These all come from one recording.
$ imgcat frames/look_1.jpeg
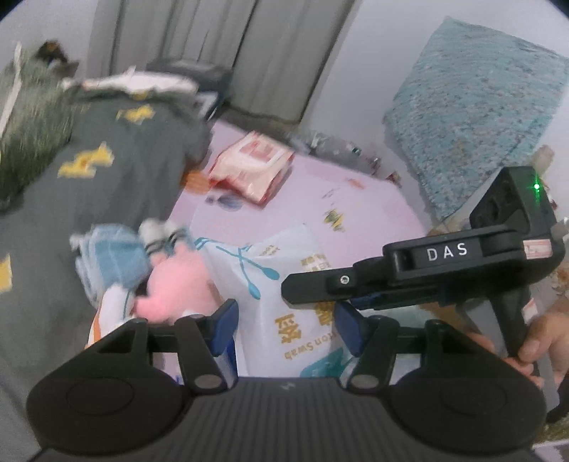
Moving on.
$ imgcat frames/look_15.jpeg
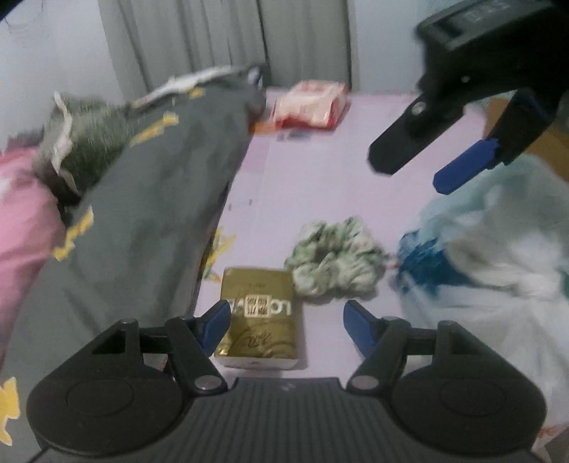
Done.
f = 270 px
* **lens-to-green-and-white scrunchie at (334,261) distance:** 0.2m
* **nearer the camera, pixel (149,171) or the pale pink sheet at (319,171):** Pixel (149,171)
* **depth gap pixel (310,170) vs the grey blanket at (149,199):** 0.1m
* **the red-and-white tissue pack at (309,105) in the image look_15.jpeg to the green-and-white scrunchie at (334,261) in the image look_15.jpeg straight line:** 0.3m
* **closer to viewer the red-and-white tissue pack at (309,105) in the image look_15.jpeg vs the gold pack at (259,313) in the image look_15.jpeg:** The gold pack
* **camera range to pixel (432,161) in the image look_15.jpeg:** 0.4m
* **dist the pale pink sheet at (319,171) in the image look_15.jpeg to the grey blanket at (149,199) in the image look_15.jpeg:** 0.2m
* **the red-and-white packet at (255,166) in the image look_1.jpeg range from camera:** 0.4m
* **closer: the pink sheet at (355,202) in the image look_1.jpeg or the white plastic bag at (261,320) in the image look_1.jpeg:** The white plastic bag
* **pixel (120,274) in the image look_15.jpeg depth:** 0.2m
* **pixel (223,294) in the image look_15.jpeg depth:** 0.2m
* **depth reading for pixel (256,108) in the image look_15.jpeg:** 0.4m
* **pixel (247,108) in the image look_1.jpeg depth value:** 2.1m
